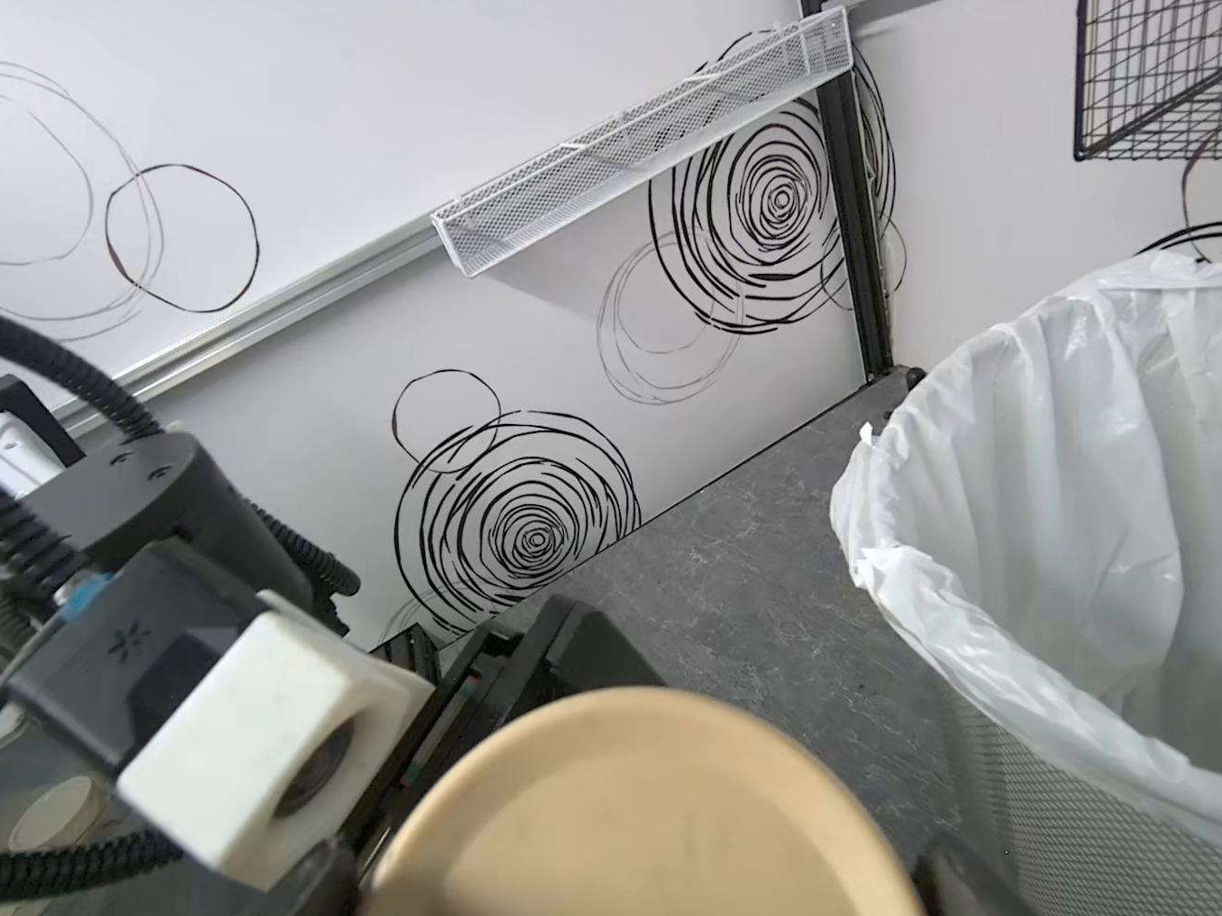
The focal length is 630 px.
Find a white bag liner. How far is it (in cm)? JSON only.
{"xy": [1191, 512], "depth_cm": 31.0}
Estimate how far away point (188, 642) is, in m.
0.096
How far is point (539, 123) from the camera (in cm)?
64.1
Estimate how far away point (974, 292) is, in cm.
72.5
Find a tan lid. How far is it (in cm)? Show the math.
Pixel: (645, 901)
Opposite edges: (375, 881), (907, 881)
Apparent span = 907 − 375 = 532 px
Actual span ≈ 7.2 cm
Distance = focal length × actual span / apparent span = 630 × 7.2 / 532 = 8.5 cm
